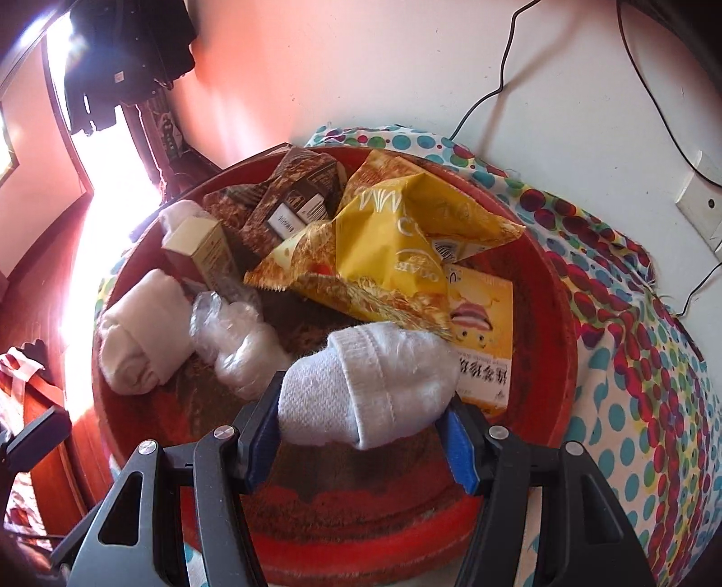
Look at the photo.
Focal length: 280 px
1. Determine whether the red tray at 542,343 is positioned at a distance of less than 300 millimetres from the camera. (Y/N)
Y
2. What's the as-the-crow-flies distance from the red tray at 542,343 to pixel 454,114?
333 millimetres
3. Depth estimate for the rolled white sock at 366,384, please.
88 millimetres
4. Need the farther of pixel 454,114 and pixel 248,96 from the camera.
pixel 248,96
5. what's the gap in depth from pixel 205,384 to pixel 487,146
156 millimetres
